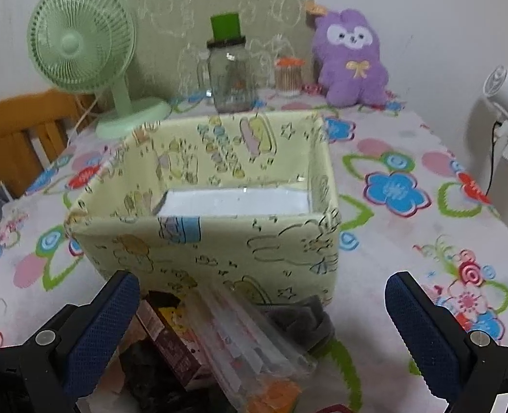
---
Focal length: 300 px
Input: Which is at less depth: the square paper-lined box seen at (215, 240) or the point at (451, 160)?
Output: square paper-lined box seen at (215, 240)
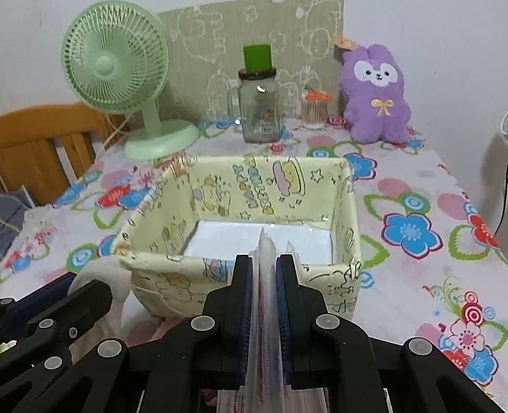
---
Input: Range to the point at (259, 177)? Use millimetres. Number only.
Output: 324
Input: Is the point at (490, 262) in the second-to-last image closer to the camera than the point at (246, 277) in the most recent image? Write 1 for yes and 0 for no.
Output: 0
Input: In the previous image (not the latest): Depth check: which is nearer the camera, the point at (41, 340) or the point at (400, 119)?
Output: point at (41, 340)
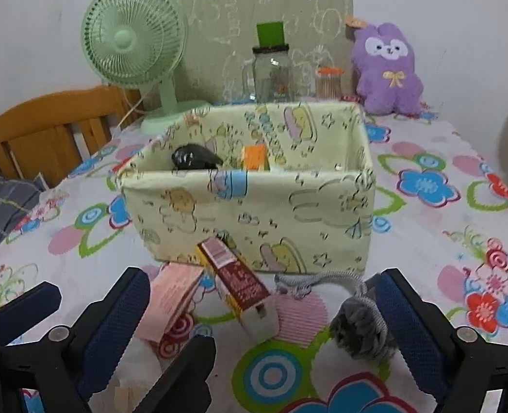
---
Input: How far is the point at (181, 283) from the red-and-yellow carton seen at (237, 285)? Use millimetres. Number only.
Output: 82
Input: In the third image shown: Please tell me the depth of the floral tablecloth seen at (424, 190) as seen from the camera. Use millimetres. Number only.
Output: 307
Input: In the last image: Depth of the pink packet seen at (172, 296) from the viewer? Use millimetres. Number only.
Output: 225
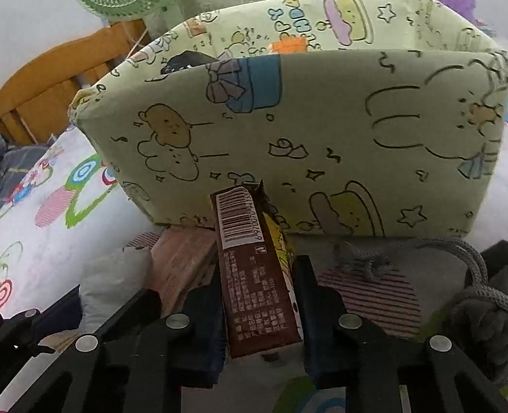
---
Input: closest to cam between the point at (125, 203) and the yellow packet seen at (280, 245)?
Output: yellow packet seen at (280, 245)
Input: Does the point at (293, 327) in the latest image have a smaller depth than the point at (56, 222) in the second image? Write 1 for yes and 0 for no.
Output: 1
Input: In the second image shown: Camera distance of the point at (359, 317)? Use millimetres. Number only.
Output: 256
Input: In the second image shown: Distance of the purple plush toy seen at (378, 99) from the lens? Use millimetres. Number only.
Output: 499
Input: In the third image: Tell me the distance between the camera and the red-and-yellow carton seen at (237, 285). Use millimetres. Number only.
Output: 177
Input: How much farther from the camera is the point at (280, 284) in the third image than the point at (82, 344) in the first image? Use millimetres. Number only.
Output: 168
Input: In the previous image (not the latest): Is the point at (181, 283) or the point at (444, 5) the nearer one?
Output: point at (181, 283)
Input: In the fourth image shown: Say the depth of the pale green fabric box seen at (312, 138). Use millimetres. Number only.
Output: 106
